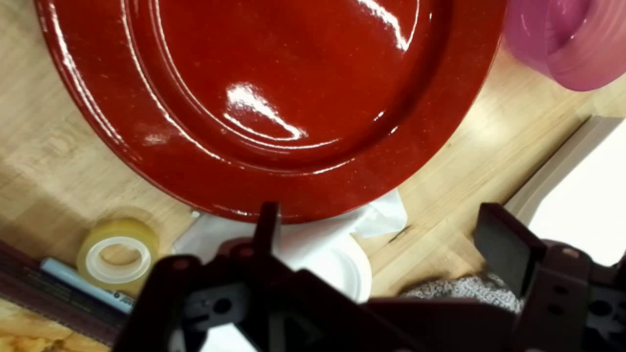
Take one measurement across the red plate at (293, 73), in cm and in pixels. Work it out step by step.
Physical span ≈ 23.2 cm
Opposite edges: (80, 111), (467, 111)
Span in the image = 467 - 80 = 387 px
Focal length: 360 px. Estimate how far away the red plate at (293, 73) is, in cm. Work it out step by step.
Distance from the camera = focal length · physical span / span in the image = 360 · 23.2 / 387 = 21.6 cm
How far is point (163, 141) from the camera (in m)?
0.194
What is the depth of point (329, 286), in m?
0.091
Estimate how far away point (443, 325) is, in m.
0.086
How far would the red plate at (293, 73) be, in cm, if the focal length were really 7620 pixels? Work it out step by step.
Distance from the camera = focal length · physical span / span in the image = 7620 · 23.2 / 387 = 456.8 cm
